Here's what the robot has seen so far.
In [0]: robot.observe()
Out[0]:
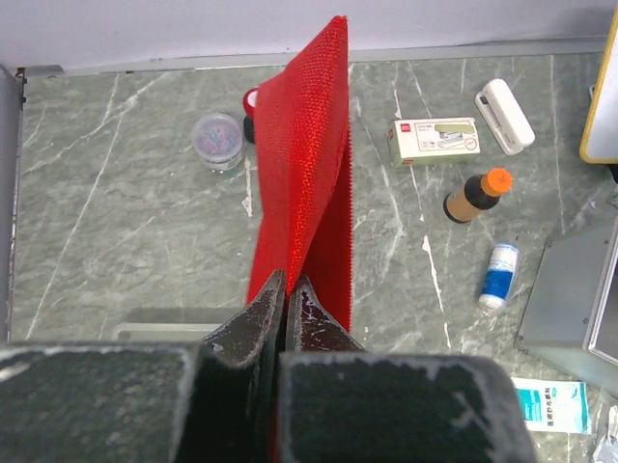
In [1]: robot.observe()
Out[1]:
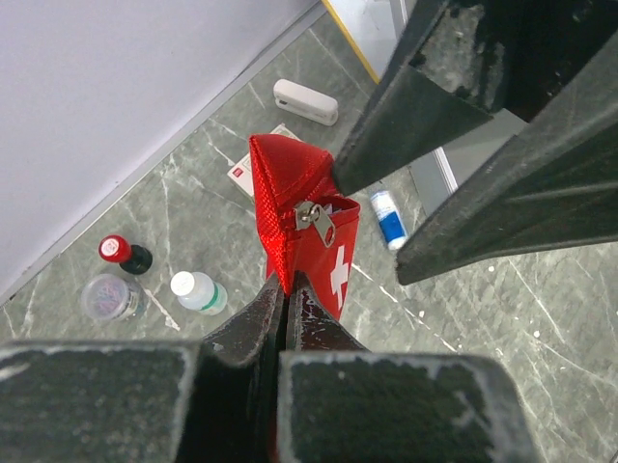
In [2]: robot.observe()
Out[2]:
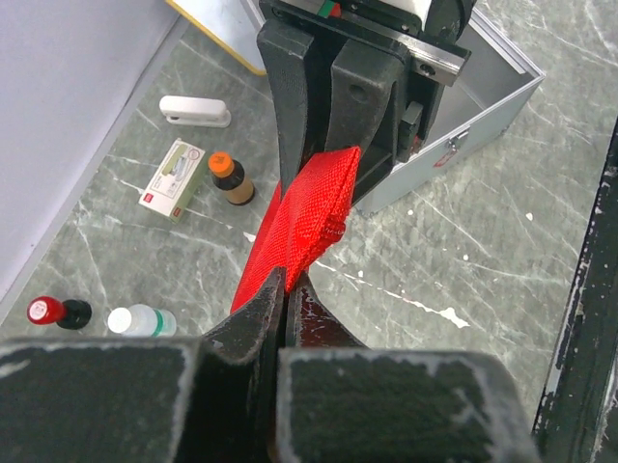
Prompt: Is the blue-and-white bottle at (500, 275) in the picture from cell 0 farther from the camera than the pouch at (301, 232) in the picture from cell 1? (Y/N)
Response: Y

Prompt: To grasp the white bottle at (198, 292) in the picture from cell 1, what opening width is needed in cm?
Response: 4.8 centimeters

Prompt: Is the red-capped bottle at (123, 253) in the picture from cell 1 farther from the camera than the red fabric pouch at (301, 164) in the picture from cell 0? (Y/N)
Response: Y

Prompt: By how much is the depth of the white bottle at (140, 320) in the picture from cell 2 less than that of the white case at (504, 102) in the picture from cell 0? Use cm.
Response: 7.5 centimeters

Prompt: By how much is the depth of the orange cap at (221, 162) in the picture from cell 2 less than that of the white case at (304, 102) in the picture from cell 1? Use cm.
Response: 9.5 centimeters

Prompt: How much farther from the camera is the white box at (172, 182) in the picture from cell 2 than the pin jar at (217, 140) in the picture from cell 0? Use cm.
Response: 9.1 centimeters

